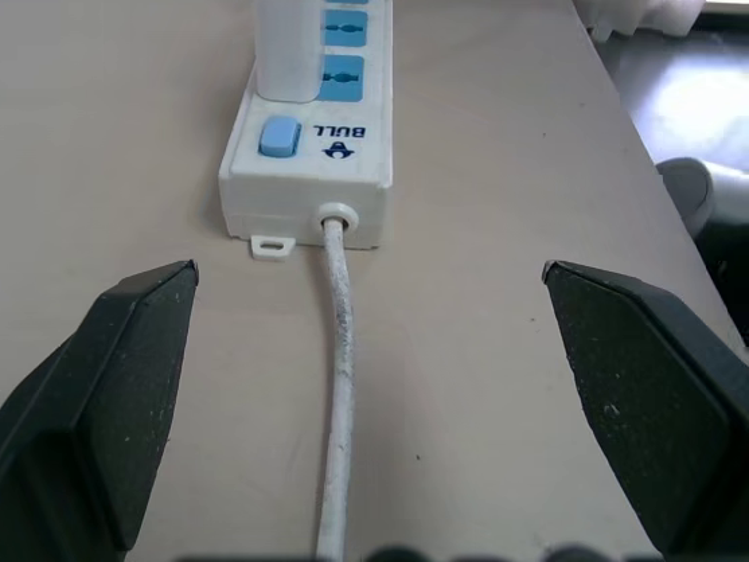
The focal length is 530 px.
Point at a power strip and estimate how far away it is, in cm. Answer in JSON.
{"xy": [305, 164], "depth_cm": 17.8}
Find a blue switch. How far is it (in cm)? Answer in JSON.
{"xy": [281, 132], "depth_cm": 18.3}
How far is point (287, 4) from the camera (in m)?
0.174
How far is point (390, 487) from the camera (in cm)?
14.6
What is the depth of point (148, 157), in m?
0.227
